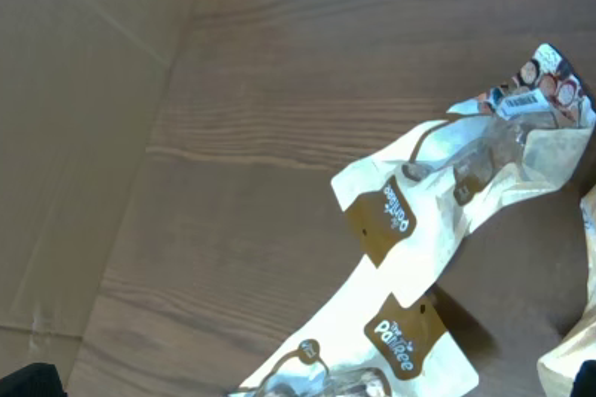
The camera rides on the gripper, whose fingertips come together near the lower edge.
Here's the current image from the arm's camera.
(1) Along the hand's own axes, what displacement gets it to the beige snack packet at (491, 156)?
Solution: 16.1 centimeters right / 5.1 centimeters down / 30.2 centimeters forward.
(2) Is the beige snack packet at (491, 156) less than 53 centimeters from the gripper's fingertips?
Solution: Yes.
